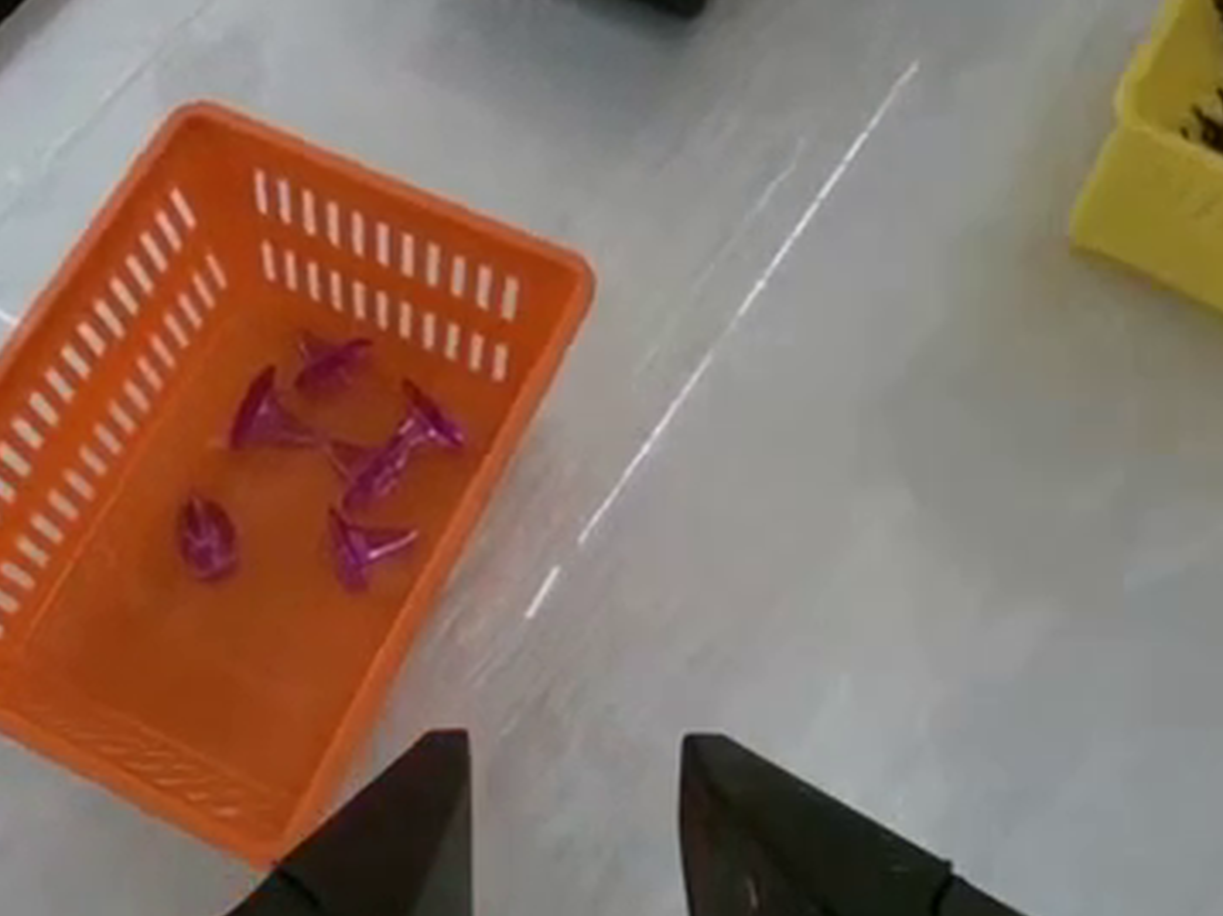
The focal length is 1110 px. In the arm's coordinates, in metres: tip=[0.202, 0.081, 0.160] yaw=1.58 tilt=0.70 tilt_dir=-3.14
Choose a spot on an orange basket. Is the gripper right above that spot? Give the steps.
Orange basket: pixel (29, 545)
Going straight down, the gripper lands at: (519, 909)
Offset right in the picture ≈ -0.121 m
Offset up in the picture ≈ 0.085 m
Picture right, in the arm's axes = (cos(yaw), sin(yaw)) = (cos(1.58), sin(1.58)) = (-0.009, 1.000)
Picture up, in the arm's axes = (-sin(yaw), cos(yaw)) = (-1.000, -0.009)
Move = offset right × picture right + offset up × picture up = -0.121 × (-0.009, 1.000) + 0.085 × (-1.000, -0.009) = (-0.084, -0.122) m
Goal = tip + move = (0.202, 0.081) + (-0.084, -0.122) = (0.118, -0.041) m
Distance to move = √((-0.084)² + (-0.122)²) = 0.148 m
Lined up (within 0.02 m)? 0.148 ≥ 0.02, so no
